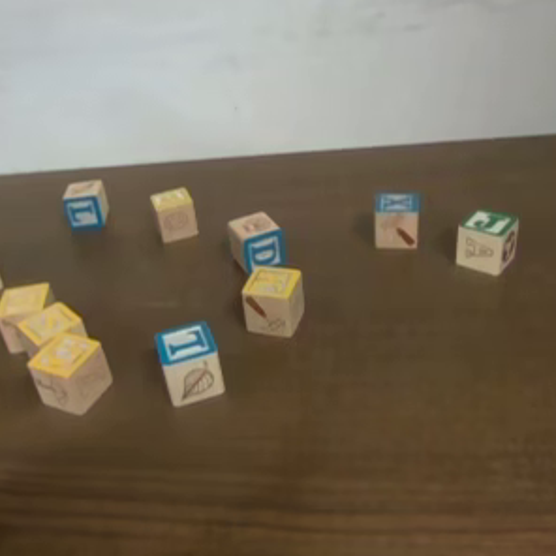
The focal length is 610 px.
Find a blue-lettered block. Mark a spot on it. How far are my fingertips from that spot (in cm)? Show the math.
Where the fingertips would meet: pixel (245, 456), depth ≈ 9.5 cm
Blue-lettered block: pixel (87, 205), depth ≈ 53.1 cm
Forward = object depth − fingertip depth = 53.1 − 9.5 = 43.6 cm
Right of the fingertips ≈ -13.8 cm
Down from the fingertips ≈ -5.8 cm
Straight-line distance = √(forward² + right² + down²) = √(43.6² + (-13.8)² + (-5.8)²) = 46.1 cm
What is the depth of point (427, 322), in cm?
37.9
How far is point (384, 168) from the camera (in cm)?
57.8
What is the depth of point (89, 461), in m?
0.313
